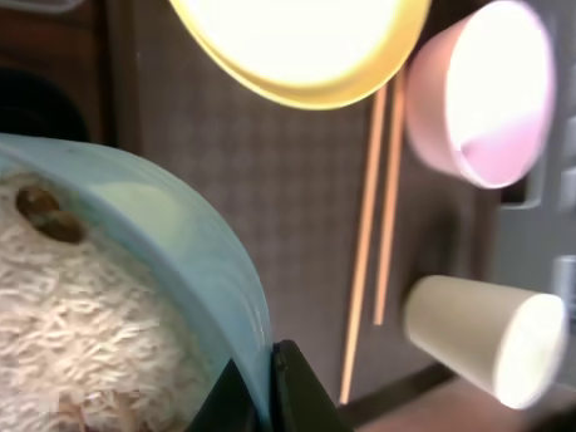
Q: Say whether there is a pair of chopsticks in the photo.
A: Yes, there is a pair of thin sticks that look like chopsticks.
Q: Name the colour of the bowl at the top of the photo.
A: Yellow
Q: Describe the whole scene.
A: A dark gripper reaches in from the bottom edge, next to a large light blue bowl filled with something that looks like white rice. Beyond it, a yellow bowl, a pink cup and a cream cup sit around two thin wooden-coloured sticks. The surface beneath them is dark brown, and the right side of the photo is blurry.
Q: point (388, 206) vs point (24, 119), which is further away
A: point (388, 206)
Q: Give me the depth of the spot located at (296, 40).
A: 23.7 centimeters
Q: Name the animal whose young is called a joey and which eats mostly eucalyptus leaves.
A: The koala
